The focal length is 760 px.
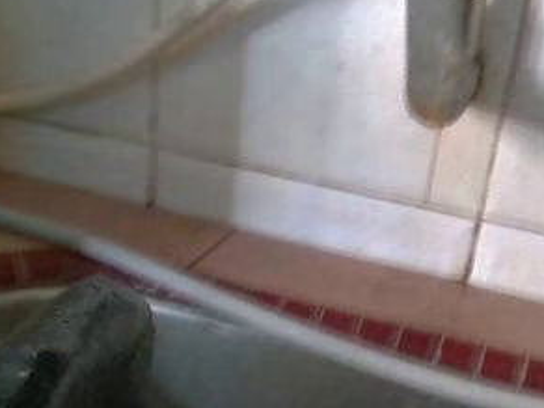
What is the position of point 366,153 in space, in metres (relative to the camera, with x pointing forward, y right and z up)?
(0.403, 0.051, 0.027)

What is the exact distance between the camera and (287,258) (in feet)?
1.352

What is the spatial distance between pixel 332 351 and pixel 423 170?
11.6cm

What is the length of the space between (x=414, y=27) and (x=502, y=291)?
0.162 metres

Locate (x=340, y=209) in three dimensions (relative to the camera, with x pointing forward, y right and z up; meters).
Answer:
(0.417, 0.039, -0.003)

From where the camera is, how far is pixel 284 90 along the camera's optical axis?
41.0 cm

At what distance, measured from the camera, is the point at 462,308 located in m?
0.375

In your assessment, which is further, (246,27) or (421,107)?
(246,27)

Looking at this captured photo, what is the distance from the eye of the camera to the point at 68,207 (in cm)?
44.5

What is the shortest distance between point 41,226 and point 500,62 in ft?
0.816

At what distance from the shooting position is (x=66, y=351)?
0.078m

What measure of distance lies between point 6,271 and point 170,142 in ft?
0.389

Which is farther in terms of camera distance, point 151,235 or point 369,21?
point 151,235

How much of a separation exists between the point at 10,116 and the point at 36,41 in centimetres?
5.0

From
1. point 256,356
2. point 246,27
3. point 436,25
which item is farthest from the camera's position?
point 246,27

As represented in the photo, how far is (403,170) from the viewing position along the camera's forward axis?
0.399 metres

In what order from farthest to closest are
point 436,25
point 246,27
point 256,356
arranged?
point 246,27
point 256,356
point 436,25

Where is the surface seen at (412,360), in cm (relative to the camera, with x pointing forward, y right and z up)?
(33.0, 6.4, -7.1)

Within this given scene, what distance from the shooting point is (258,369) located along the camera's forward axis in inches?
14.00

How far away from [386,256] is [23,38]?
0.245m

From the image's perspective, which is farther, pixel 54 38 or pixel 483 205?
pixel 54 38

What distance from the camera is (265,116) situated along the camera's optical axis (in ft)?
1.371

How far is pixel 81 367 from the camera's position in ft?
0.252
